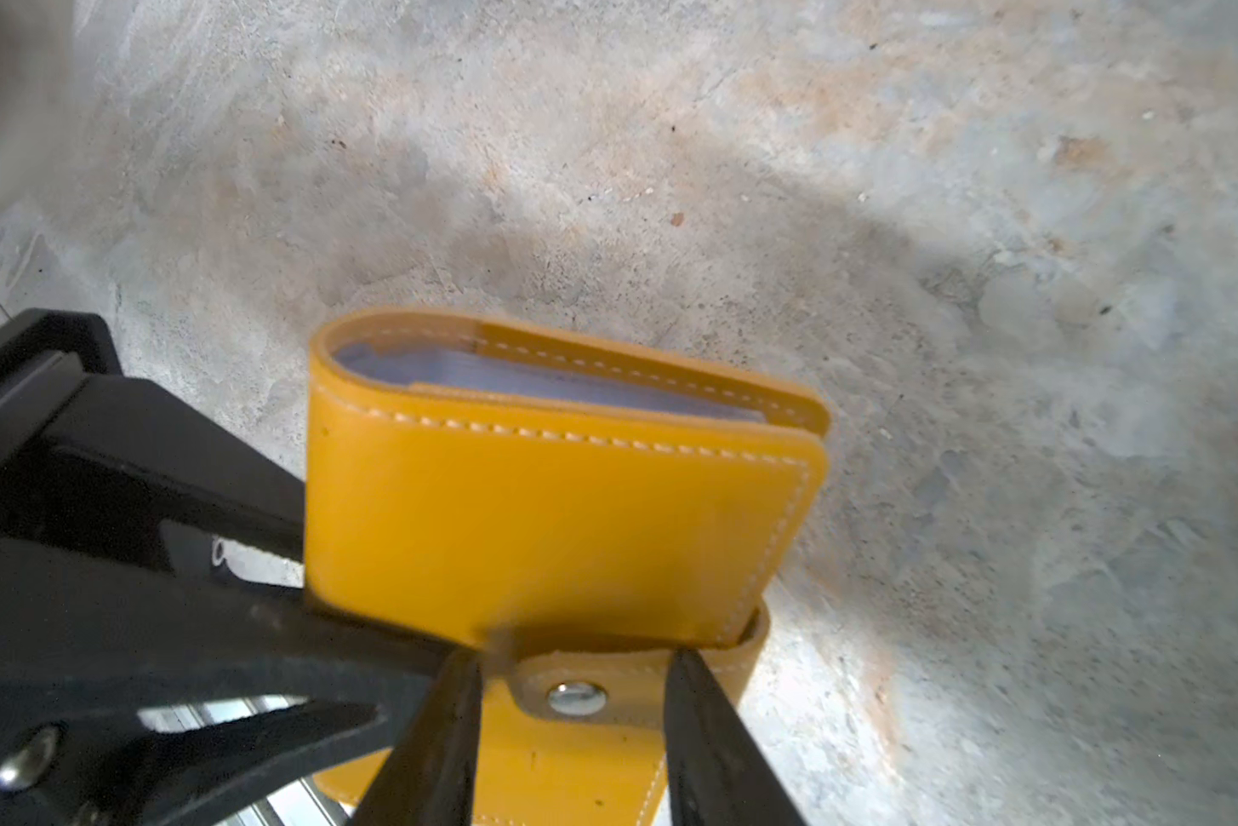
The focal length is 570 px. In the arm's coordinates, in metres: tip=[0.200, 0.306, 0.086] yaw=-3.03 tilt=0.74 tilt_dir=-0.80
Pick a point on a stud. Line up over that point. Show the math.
Stud: at (577, 701)
Where the gripper would land: (555, 684)
Gap right in the image: about 0.003 m
Gap up in the image: about -0.002 m
Image right, in the arm's axes = (cos(yaw), sin(yaw)) = (cos(-3.03), sin(-3.03)) = (-0.994, -0.111)
Image up, in the arm's axes = (-sin(yaw), cos(yaw)) = (0.111, -0.994)
Move = gap right * image right + gap up * image up = 0.003 * (-0.994, -0.111) + (-0.002) * (0.111, -0.994) = (-0.003, 0.002) m
New position = tip + move = (0.200, 0.306) + (-0.003, 0.002) = (0.197, 0.308) m
Length of the move = sqrt((-0.003)^2 + 0.002^2) = 0.004 m
Lined up already (within 0.02 m)? 0.004 < 0.02, so yes
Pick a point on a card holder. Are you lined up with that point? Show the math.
Card holder: at (555, 513)
Where the gripper would land: (555, 684)
Gap right in the image: about 0.008 m
Gap up in the image: about 0.028 m
Image right, in the arm's axes = (cos(yaw), sin(yaw)) = (cos(-3.03), sin(-3.03)) = (-0.994, -0.111)
Image up, in the arm's axes = (-sin(yaw), cos(yaw)) = (0.111, -0.994)
Move = gap right * image right + gap up * image up = 0.008 * (-0.994, -0.111) + 0.028 * (0.111, -0.994) = (-0.005, -0.029) m
New position = tip + move = (0.200, 0.306) + (-0.005, -0.029) = (0.195, 0.277) m
Length of the move = sqrt((-0.005)^2 + (-0.029)^2) = 0.029 m
Lined up (within 0.02 m)? 0.029 >= 0.02, so no
